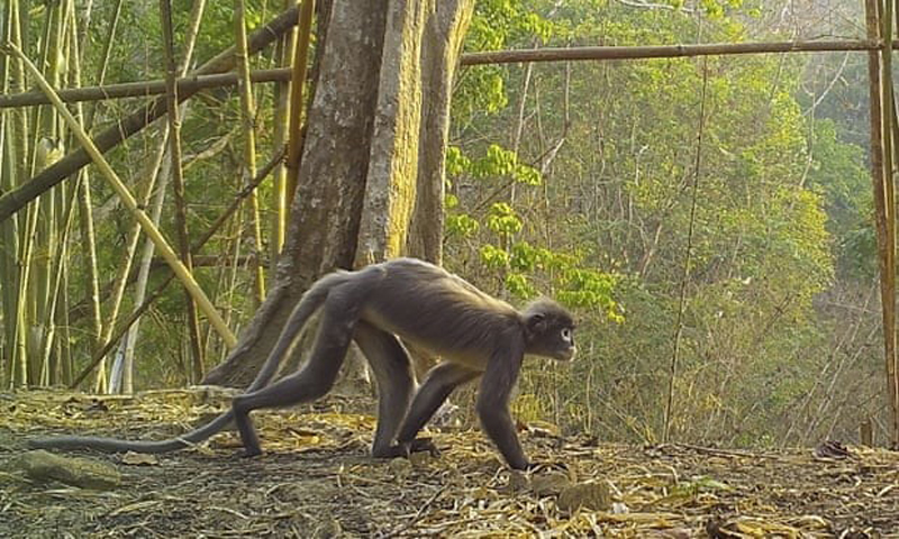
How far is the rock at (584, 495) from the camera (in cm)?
325.2
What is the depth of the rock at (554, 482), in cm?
343.8
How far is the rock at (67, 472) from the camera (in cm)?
345.1
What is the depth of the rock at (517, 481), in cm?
348.2
